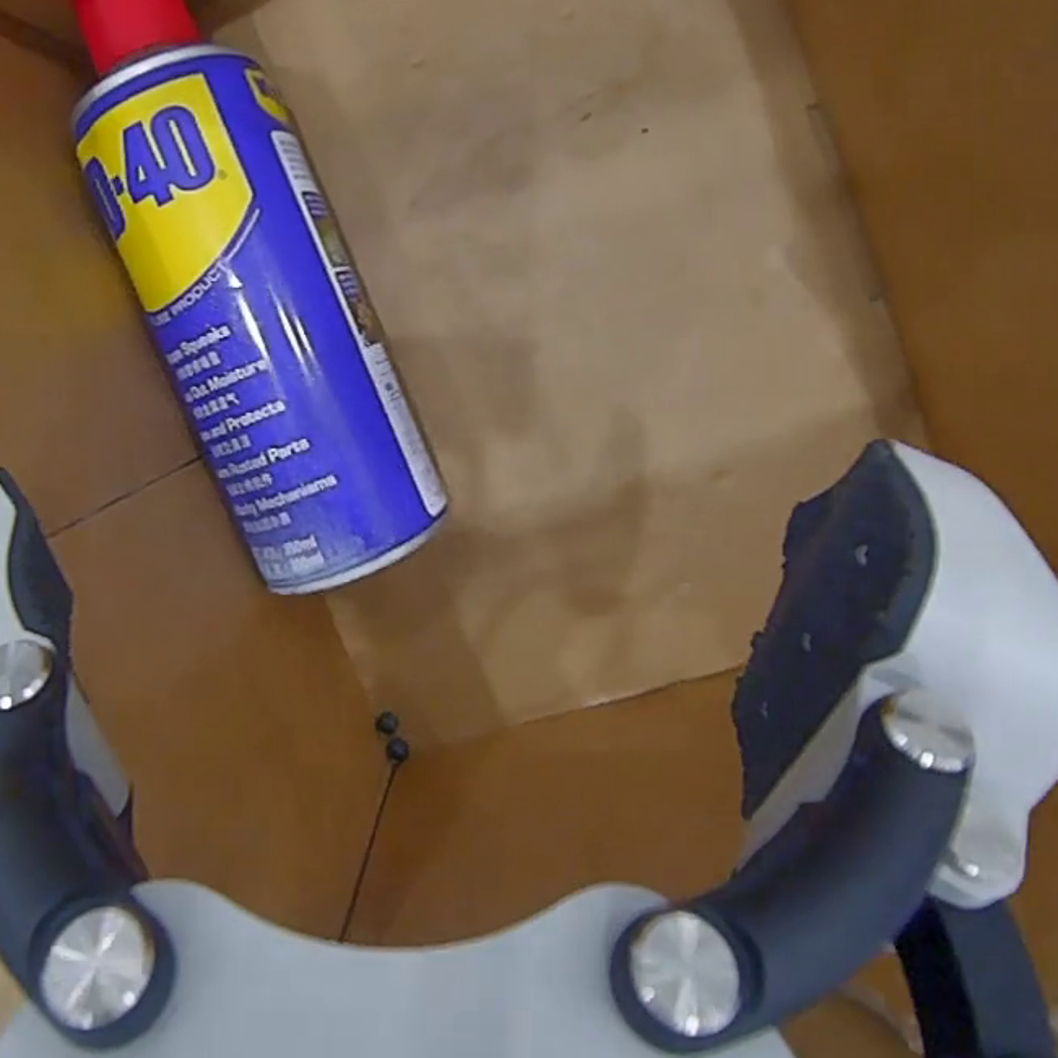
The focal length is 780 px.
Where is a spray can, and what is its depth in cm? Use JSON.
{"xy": [244, 324], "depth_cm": 22.0}
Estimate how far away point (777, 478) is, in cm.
26.6
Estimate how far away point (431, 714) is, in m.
0.307
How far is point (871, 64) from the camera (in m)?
0.197
